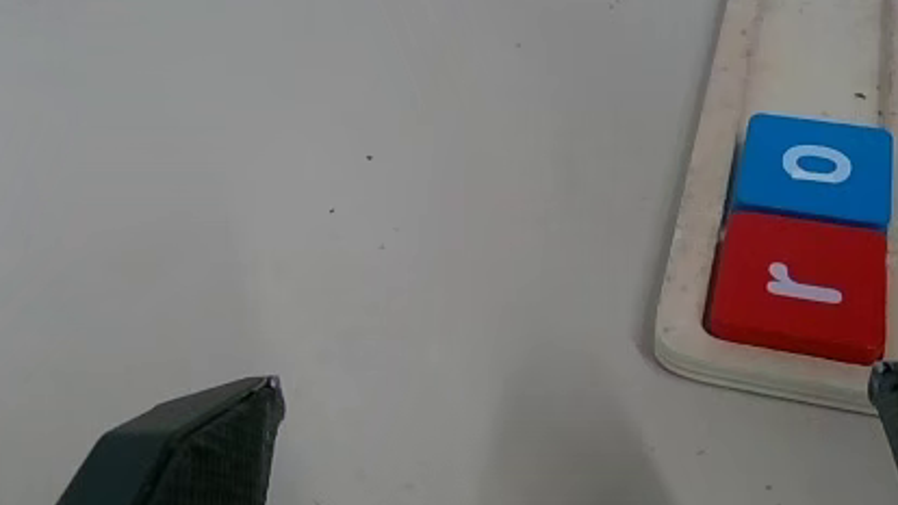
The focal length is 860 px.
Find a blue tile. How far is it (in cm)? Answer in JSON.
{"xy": [803, 167], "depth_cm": 18.4}
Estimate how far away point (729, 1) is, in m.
0.245
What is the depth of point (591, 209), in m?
0.203
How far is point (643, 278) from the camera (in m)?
0.189
